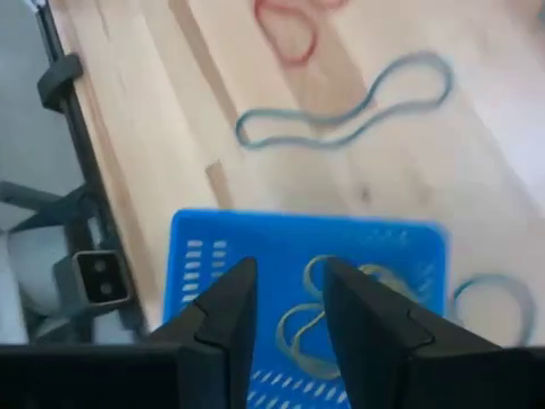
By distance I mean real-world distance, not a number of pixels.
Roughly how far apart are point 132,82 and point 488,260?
0.309 m

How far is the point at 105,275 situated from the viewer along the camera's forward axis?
276 mm

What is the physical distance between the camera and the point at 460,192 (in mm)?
223

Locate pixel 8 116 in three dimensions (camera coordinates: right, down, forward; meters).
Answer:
(-1.224, -0.408, 1.643)

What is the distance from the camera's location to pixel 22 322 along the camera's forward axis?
1.922 feet

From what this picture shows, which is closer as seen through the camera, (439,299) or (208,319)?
(208,319)

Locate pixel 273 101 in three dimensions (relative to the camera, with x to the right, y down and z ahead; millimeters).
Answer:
(0, -76, 274)

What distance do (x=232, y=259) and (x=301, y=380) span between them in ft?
0.304

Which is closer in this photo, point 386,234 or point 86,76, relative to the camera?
point 386,234

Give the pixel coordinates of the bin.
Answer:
[231,232]

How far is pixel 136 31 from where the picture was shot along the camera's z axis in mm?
332

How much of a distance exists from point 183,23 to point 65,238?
8.03 inches

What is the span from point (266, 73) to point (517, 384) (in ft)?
0.882

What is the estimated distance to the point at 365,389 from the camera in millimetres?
76

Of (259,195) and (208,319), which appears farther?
(259,195)

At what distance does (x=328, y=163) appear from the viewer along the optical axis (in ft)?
0.831

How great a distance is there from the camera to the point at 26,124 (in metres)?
1.583

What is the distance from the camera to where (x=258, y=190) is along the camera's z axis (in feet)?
0.887
